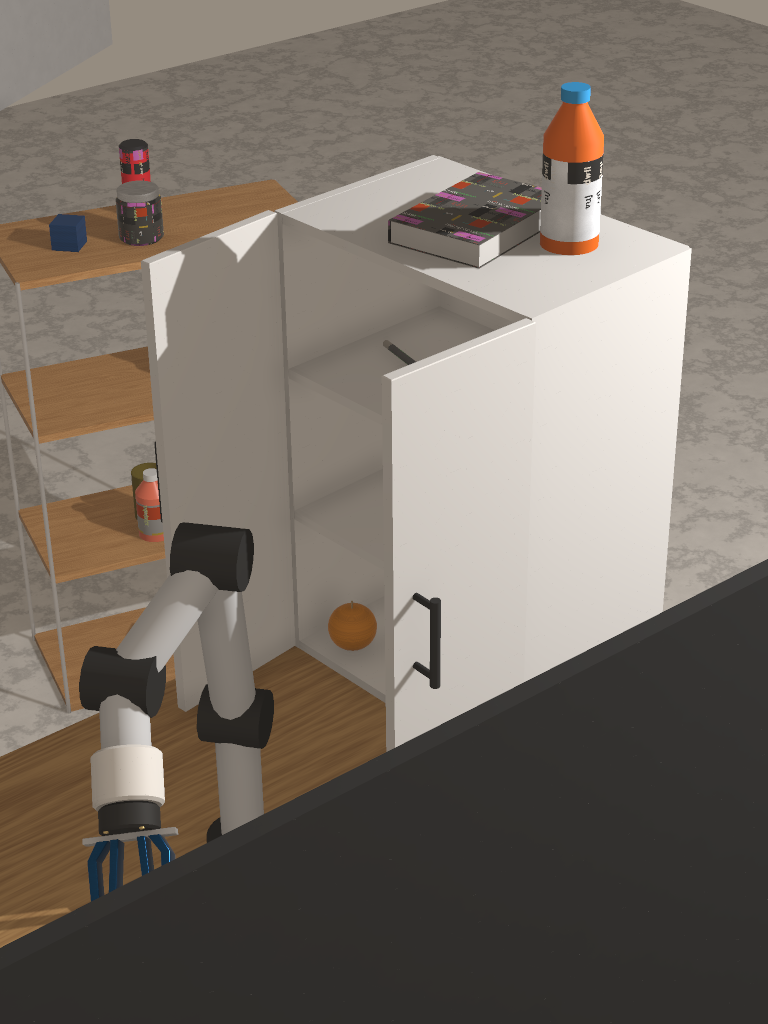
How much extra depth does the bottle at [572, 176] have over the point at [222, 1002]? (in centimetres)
Something like 40cm.

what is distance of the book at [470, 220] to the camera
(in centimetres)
It's about 200cm away.

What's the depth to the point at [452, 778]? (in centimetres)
About 162cm.

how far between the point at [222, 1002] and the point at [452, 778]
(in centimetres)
Looks like 27cm.

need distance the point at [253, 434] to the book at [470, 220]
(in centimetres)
They're about 38cm apart.

